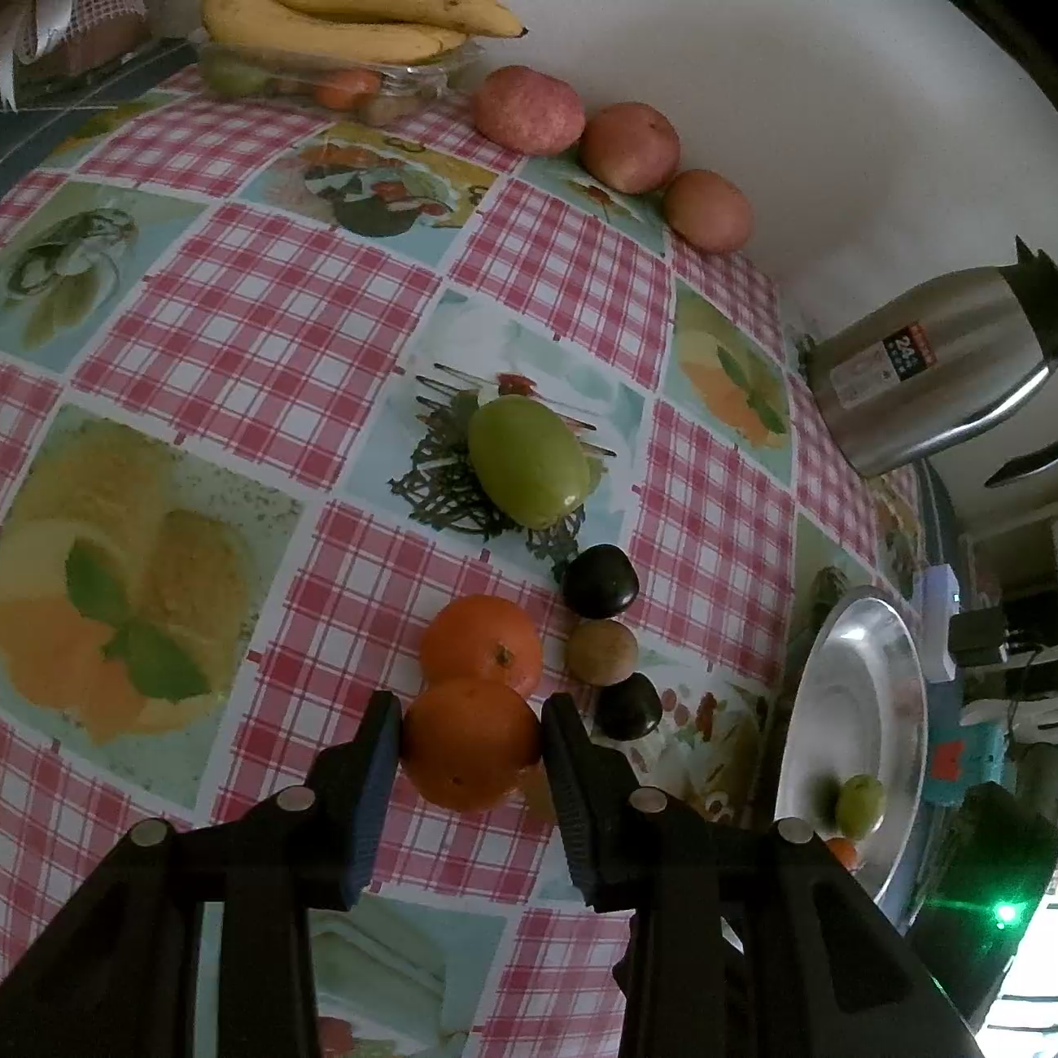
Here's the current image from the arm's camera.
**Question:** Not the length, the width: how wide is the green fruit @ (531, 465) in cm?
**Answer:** 3.8

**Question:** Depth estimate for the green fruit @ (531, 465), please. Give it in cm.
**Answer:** 16.4

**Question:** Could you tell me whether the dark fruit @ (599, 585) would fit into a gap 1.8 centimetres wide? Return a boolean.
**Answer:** False

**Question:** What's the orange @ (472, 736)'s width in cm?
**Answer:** 3.2

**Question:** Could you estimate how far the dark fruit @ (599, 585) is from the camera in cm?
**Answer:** 17.8

